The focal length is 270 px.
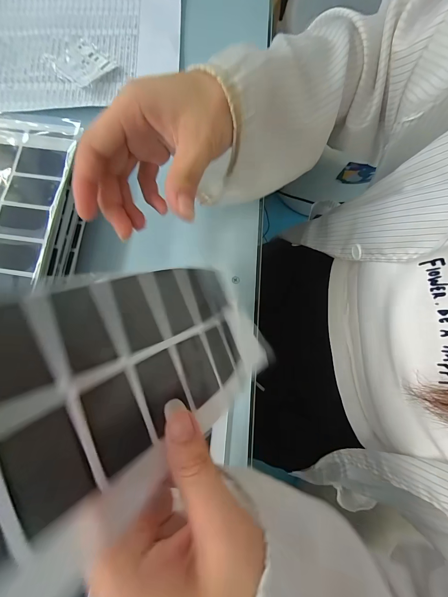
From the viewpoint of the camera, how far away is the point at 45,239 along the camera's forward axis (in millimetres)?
221

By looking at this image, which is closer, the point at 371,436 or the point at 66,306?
the point at 66,306

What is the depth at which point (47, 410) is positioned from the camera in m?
0.103

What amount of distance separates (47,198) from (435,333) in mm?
331

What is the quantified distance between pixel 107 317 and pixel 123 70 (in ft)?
1.131

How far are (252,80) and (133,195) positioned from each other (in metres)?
0.116

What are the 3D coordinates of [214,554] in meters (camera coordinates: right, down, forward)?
(-0.004, 0.100, 0.105)

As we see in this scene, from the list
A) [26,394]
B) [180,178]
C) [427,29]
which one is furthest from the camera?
[427,29]

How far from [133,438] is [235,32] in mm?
931

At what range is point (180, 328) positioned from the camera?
16.7 cm

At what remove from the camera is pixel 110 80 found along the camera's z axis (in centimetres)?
31.9

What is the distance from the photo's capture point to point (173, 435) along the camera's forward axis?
135 millimetres

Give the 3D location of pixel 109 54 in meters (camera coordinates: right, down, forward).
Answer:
(-0.140, -0.297, 0.327)

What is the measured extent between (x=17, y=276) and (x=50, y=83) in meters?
0.263

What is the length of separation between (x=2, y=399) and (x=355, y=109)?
1.195ft

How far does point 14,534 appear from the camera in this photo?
0.085 m

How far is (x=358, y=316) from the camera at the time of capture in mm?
311

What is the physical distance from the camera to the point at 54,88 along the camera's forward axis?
31.9 centimetres

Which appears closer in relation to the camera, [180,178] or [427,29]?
[180,178]

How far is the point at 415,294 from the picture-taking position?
0.723 ft

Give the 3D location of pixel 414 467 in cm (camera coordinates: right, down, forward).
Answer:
(15.0, 13.3, 21.3)

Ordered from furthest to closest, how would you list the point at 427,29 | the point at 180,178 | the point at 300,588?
1. the point at 427,29
2. the point at 180,178
3. the point at 300,588

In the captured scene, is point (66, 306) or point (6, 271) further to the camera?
point (6, 271)
